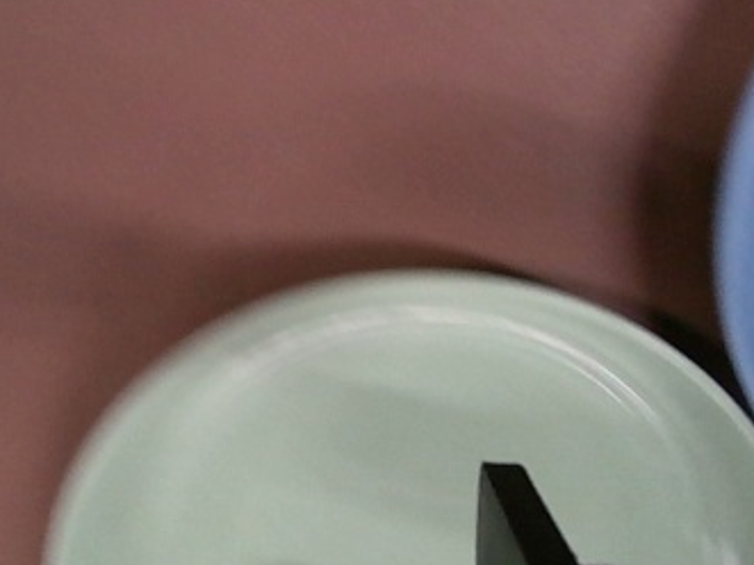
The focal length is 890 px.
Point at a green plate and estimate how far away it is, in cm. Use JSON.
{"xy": [301, 452], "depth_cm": 24.5}
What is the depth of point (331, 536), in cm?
25.1
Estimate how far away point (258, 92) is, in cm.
22.7
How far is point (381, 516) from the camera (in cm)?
24.8
